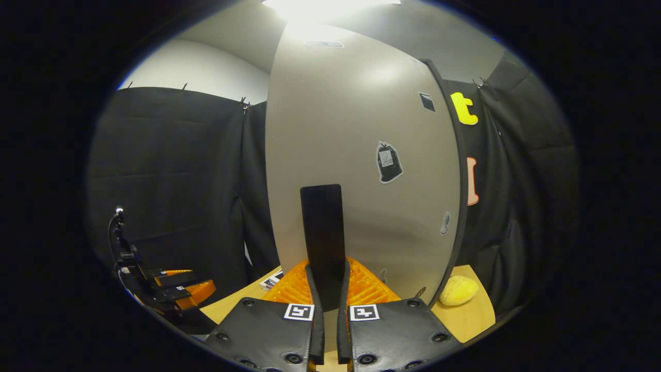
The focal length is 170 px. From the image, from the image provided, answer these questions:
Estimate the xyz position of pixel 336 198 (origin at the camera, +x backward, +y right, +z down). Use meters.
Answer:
(-0.125, 0.004, 0.007)

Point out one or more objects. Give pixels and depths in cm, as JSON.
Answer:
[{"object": "cabinet door", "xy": [356, 155], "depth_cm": 14.1}]

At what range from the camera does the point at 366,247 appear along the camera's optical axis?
14.7cm

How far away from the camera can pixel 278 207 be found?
0.424 feet

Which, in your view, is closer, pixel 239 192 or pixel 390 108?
pixel 390 108

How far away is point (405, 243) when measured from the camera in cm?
14.8

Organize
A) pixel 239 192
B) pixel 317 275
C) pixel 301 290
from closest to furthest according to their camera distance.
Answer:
1. pixel 301 290
2. pixel 317 275
3. pixel 239 192

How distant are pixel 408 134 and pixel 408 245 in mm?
126

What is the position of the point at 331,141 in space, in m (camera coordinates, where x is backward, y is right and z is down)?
(-0.137, 0.000, -0.047)

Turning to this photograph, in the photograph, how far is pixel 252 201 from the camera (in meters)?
0.76

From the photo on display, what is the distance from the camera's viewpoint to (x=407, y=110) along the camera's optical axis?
139 mm

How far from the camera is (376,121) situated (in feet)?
0.46

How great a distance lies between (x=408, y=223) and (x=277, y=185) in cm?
12.7

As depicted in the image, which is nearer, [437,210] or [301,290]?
[301,290]

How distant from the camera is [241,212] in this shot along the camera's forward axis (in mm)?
778

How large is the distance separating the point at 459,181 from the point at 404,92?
12.3cm

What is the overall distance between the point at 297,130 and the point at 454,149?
0.16 meters

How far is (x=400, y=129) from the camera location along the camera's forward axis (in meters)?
0.14
